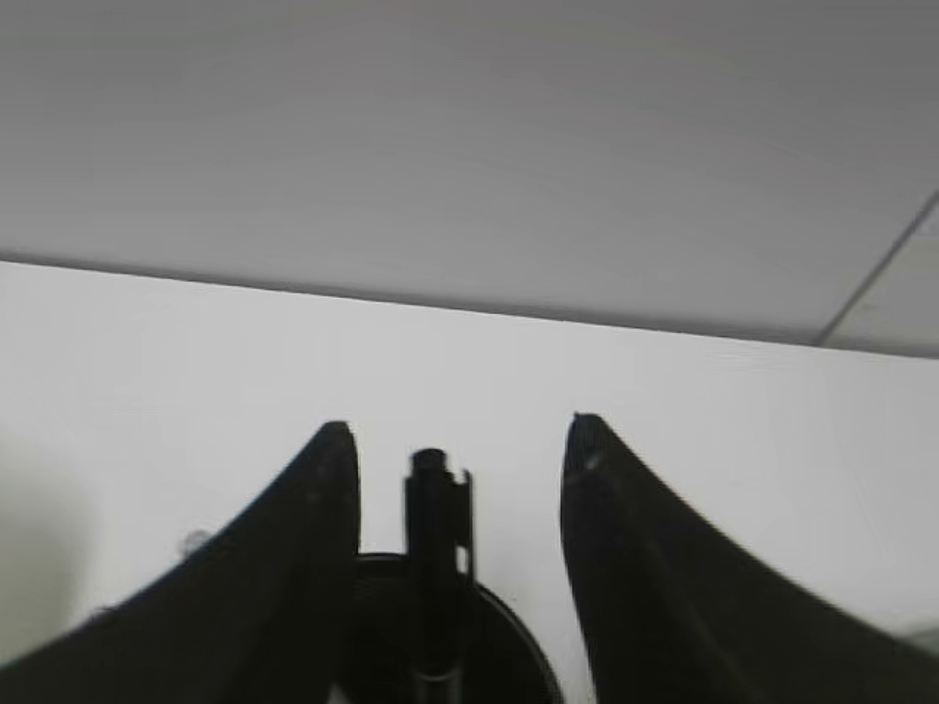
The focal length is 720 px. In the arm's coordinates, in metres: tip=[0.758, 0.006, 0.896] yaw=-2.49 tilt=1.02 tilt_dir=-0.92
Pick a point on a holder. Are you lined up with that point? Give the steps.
Holder: at (517, 646)
Where the gripper would land if it went straight down: (464, 526)
Offset right in the image: about 0.010 m
Offset up in the image: about -0.019 m
Image right, in the arm's axes = (cos(yaw), sin(yaw)) = (cos(-2.49), sin(-2.49)) = (-0.795, -0.606)
Image up, in the arm's axes = (-sin(yaw), cos(yaw)) = (0.606, -0.795)
Move = offset right * image right + offset up * image up = 0.010 * (-0.795, -0.606) + (-0.019) * (0.606, -0.795) = (-0.019, 0.009) m
New position = tip + move = (0.758, 0.006) + (-0.019, 0.009) = (0.739, 0.015) m
Length of the move = sqrt((-0.019)^2 + 0.009^2) = 0.021 m
Lined up (within 0.02 m)? 0.021 >= 0.02, so no
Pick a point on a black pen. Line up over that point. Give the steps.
Black pen: at (436, 558)
Where the gripper would land if it went straight down: (464, 526)
Offset right in the image: about -0.006 m
Offset up in the image: about -0.005 m
Image right, in the arm's axes = (cos(yaw), sin(yaw)) = (cos(-2.49), sin(-2.49)) = (-0.795, -0.606)
Image up, in the arm's axes = (-sin(yaw), cos(yaw)) = (0.606, -0.795)
Move = offset right * image right + offset up * image up = -0.006 * (-0.795, -0.606) + (-0.005) * (0.606, -0.795) = (0.002, 0.008) m
New position = tip + move = (0.758, 0.006) + (0.002, 0.008) = (0.760, 0.014) m
Length of the move = sqrt(0.002^2 + 0.008^2) = 0.008 m
Lined up already (within 0.02 m)? 0.008 < 0.02, so yes
